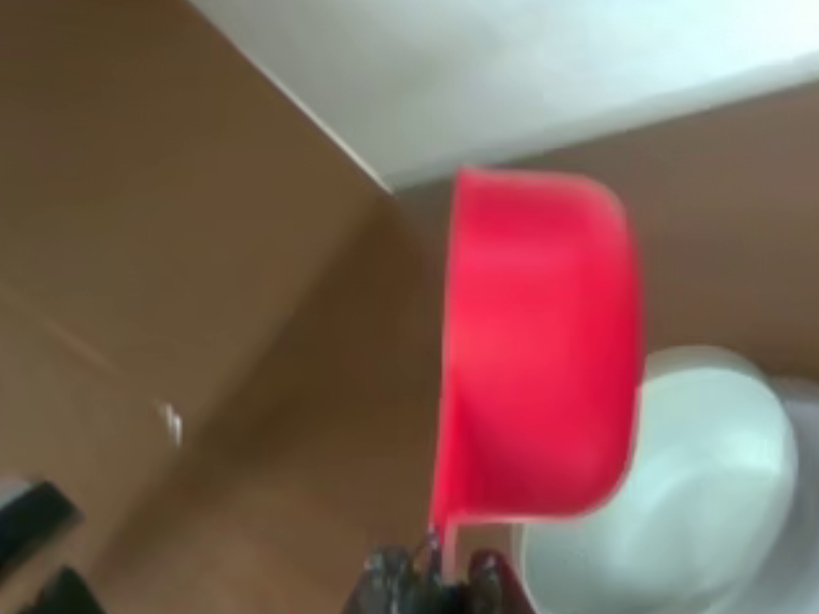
| the red plastic scoop at pixel (544,360) width across (centimeters) | 2.4 |
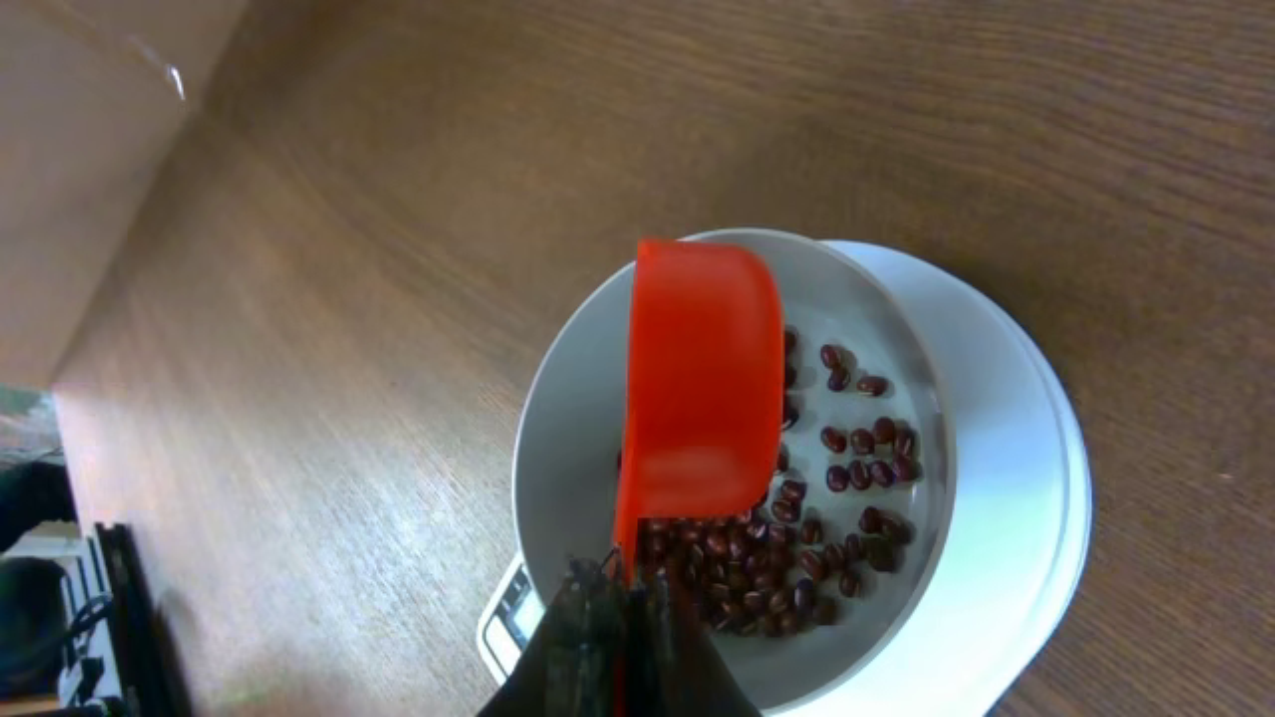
| the orange scoop at pixel (706,319) width across (centimeters) | 2.6 |
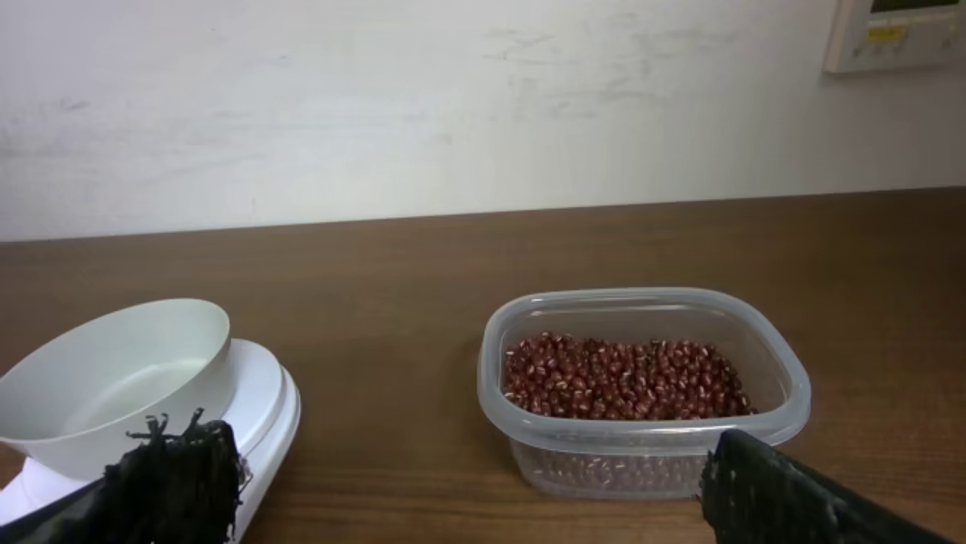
| the bowl at pixel (584,460) width across (centimeters) | 15.6 |
